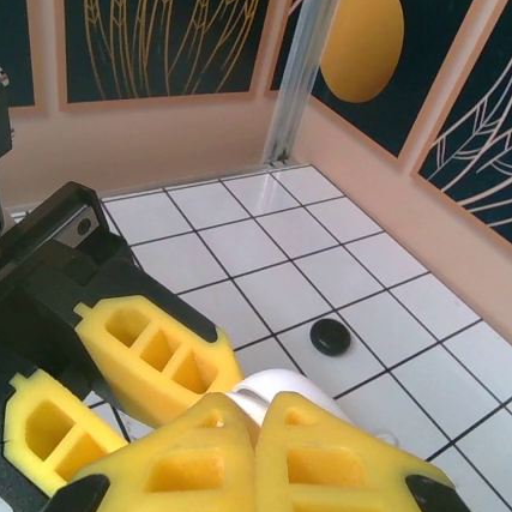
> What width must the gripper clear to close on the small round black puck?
Approximately 0.046m
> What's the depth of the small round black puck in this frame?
Approximately 0.561m
